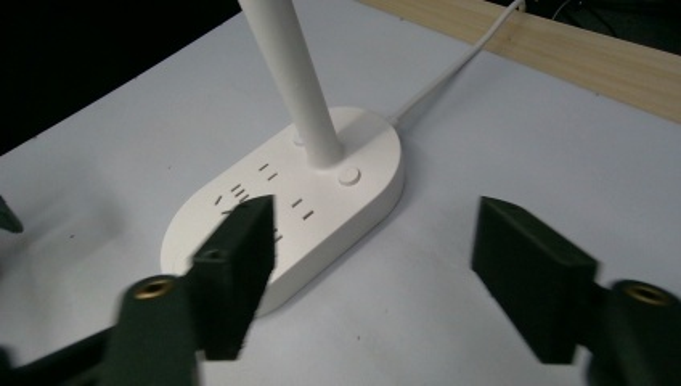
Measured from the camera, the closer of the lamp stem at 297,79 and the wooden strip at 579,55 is the lamp stem.
